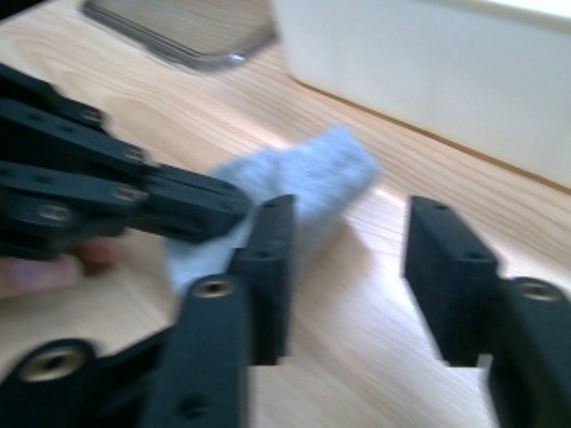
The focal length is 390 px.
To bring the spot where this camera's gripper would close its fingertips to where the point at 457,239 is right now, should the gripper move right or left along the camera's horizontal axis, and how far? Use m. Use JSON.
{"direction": "right", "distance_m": 0.018}

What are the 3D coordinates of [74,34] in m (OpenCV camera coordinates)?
(-0.171, -0.146, 0.329)

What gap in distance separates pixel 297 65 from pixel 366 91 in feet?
0.165

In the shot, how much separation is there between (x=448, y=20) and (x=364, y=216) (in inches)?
3.43

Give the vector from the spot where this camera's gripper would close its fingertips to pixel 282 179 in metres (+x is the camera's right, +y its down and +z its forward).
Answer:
(-0.019, -0.021, 0.029)

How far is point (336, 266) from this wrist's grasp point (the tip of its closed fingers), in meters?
0.054

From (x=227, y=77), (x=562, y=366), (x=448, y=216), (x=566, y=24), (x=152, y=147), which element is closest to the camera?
(x=562, y=366)

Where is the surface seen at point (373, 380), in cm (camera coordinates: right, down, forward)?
(3.1, 5.8, 13.3)

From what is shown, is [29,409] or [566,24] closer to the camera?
[29,409]

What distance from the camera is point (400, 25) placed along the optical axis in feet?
0.535

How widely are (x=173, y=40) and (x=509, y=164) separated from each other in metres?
0.248

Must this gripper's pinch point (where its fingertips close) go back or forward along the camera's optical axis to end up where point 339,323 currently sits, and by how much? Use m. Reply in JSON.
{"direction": "forward", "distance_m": 0.037}

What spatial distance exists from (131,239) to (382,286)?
11.8 cm

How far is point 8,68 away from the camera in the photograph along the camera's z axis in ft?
0.488

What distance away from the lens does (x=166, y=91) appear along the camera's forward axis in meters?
0.262

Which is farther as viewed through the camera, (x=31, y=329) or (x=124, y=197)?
(x=31, y=329)

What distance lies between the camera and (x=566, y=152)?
150 mm

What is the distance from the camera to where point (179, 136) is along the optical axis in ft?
0.761

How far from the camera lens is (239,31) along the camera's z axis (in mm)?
293

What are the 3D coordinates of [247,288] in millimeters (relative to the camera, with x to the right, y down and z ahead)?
(-7, 14, 74)

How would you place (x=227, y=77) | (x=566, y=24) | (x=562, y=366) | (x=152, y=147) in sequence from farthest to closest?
(x=227, y=77) > (x=152, y=147) > (x=566, y=24) > (x=562, y=366)

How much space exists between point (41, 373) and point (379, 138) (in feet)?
0.598

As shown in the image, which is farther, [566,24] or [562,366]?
[566,24]

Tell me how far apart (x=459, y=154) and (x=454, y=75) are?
0.043m

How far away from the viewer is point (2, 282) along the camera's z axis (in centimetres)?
13.7

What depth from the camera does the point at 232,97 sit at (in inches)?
9.75

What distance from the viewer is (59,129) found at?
145 mm
